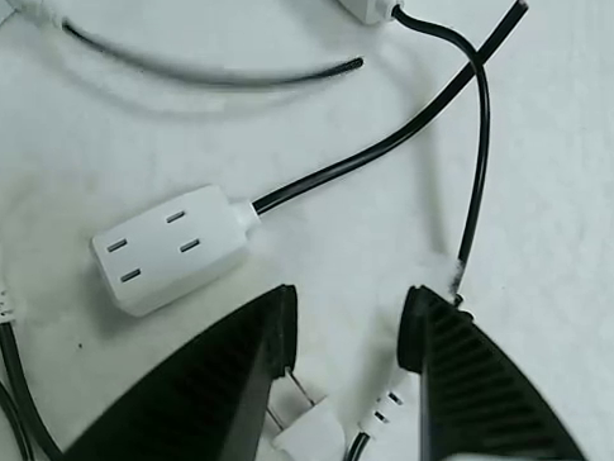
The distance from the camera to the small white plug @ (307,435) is 17.9 centimeters.
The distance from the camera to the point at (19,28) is 25.3 centimeters.
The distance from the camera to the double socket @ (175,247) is 19.5 centimeters.
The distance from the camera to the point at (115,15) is 25.2 centimeters.
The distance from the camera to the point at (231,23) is 24.7 centimeters.
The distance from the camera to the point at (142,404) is 9.6 centimeters.
